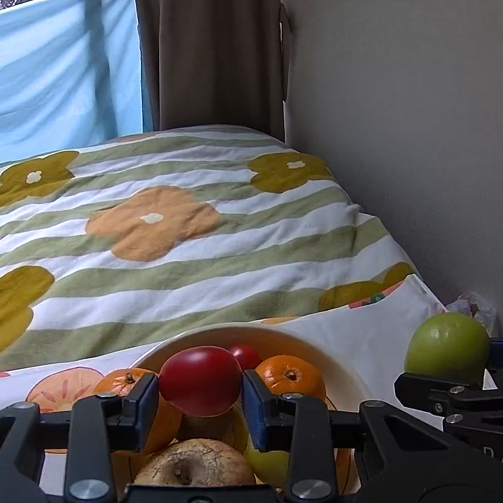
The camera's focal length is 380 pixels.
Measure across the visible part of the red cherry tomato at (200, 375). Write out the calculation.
Real size ≈ 2.8 cm
Edge pixels: (200, 347), (200, 416)
Size in the image = 416 - 347 = 69 px
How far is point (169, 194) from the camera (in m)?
0.88
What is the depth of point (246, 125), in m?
1.35
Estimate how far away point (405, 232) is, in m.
0.88
